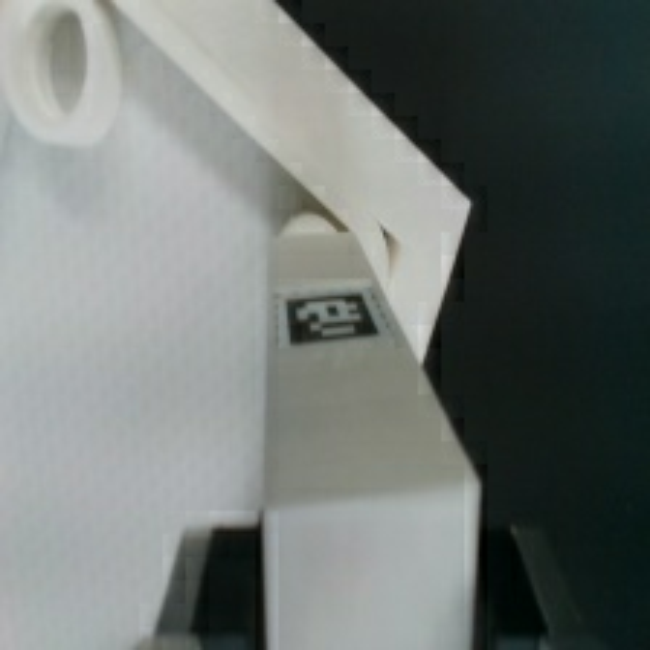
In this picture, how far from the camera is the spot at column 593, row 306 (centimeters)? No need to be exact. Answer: Approx. 21 centimeters
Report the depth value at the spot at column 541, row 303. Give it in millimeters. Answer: Approx. 208 millimeters
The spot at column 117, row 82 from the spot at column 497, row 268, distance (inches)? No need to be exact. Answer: Approx. 6 inches
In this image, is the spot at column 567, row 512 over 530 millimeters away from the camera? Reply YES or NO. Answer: NO
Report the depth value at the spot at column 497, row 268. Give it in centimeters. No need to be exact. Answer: Approx. 20 centimeters
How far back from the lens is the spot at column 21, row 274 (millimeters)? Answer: Approx. 189 millimeters
